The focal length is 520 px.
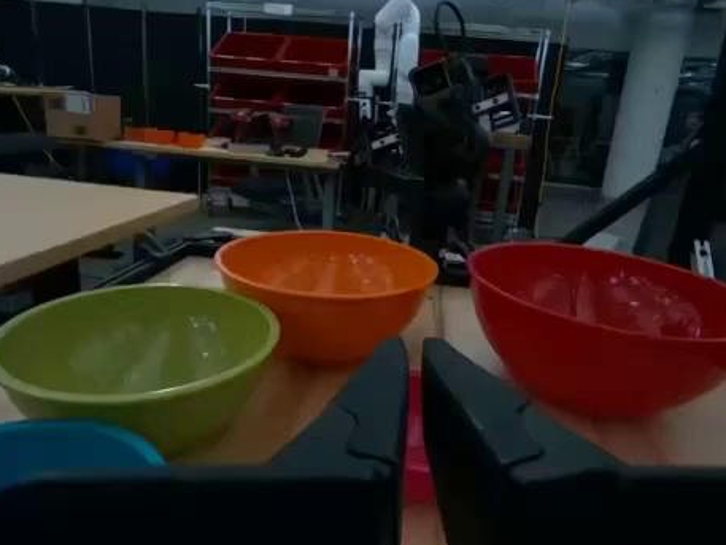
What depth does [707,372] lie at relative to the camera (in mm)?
371

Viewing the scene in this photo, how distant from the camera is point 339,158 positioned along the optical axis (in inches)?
115.72

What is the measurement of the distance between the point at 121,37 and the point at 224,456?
4246mm

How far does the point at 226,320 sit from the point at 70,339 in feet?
0.376

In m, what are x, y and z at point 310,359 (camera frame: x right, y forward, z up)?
(-0.049, 0.487, -0.082)

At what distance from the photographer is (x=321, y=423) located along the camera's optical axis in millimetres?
68

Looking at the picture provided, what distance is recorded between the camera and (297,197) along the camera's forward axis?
139.68 inches

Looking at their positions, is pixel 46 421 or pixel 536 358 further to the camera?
pixel 536 358

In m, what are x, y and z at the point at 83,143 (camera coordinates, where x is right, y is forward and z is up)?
(-1.499, 2.788, 0.690)

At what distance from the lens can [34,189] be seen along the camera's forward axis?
38.37 inches

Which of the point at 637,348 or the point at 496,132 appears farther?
the point at 496,132

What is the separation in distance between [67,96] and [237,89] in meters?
1.319

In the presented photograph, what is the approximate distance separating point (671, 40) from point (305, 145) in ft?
11.099

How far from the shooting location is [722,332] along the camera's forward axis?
0.437 m

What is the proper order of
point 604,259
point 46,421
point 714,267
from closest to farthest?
point 46,421 → point 604,259 → point 714,267

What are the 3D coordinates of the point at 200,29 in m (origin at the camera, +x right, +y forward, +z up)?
(-1.185, 3.788, 1.780)

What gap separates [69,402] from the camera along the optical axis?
0.903ft

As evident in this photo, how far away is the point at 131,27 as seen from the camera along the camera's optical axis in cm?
379.0

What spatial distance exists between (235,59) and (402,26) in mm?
1727

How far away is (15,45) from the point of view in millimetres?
3867

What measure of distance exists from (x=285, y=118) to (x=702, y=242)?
259.6 cm

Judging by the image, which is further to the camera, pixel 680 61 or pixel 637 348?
pixel 680 61

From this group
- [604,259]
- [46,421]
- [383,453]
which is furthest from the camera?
[604,259]
